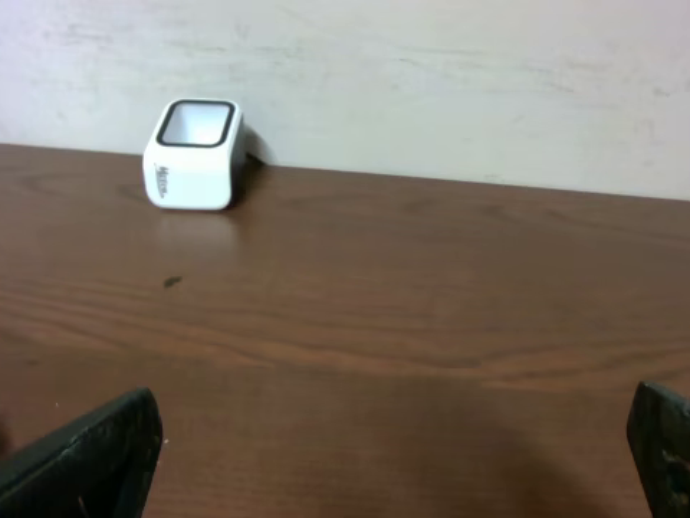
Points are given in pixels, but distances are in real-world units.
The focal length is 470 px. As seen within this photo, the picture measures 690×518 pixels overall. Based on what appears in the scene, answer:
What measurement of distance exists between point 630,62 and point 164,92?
1.787 ft

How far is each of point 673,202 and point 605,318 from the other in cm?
30.5

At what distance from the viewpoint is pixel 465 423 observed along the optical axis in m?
0.280

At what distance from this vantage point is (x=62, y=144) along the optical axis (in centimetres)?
64.8

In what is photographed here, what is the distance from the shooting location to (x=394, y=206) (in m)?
0.524

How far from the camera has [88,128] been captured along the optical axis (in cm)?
62.9

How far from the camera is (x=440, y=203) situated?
530mm

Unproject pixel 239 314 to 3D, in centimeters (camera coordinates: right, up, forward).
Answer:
(-8.0, -4.2, 36.6)

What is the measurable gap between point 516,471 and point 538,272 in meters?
0.211

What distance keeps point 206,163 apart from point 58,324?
0.203 metres

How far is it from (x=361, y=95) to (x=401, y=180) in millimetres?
112

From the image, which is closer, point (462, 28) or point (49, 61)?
point (462, 28)

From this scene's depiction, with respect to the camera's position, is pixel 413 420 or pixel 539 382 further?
pixel 539 382

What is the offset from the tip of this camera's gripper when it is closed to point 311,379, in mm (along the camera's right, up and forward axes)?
(-30, -45, 216)

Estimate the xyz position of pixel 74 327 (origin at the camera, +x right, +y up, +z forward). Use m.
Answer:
(-0.194, -0.049, 0.353)

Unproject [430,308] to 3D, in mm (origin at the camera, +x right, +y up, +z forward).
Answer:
(70, -40, 373)

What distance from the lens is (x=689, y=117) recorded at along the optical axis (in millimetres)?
505

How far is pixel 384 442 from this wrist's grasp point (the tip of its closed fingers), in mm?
190

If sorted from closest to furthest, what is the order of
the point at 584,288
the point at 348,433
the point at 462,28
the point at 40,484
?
the point at 40,484, the point at 348,433, the point at 584,288, the point at 462,28

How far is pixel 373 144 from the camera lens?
58.1 cm

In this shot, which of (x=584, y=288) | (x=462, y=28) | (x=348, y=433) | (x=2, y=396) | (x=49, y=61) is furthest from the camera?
(x=49, y=61)

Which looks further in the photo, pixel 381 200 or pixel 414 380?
pixel 381 200

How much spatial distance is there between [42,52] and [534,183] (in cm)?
62.0

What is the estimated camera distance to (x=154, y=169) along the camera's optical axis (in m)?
0.484

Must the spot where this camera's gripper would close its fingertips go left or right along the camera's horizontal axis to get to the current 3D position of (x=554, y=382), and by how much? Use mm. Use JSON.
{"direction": "right", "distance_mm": 135}

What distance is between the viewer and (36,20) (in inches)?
22.32

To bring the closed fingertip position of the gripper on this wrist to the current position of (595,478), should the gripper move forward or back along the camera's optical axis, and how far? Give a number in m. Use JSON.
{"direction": "forward", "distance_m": 0.153}
